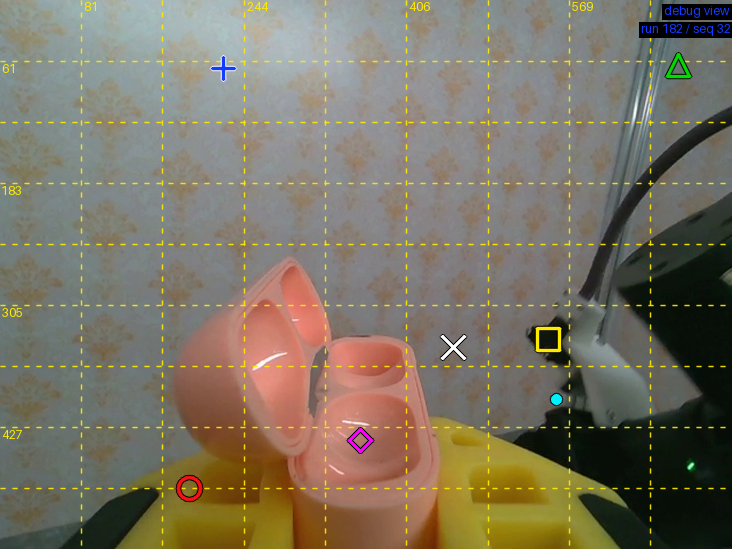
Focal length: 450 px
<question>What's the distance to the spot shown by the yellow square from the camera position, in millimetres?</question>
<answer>261 millimetres</answer>
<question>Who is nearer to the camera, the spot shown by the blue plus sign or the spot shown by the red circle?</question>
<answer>the spot shown by the red circle</answer>
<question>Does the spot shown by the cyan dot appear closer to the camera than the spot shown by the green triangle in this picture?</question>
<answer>nope</answer>
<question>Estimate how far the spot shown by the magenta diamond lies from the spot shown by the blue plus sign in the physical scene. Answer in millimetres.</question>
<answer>519 millimetres</answer>
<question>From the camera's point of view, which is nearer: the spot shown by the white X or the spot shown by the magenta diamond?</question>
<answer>the spot shown by the magenta diamond</answer>
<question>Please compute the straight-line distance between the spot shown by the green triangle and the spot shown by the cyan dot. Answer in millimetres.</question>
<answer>651 millimetres</answer>
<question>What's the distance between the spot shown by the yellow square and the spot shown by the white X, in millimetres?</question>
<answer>496 millimetres</answer>
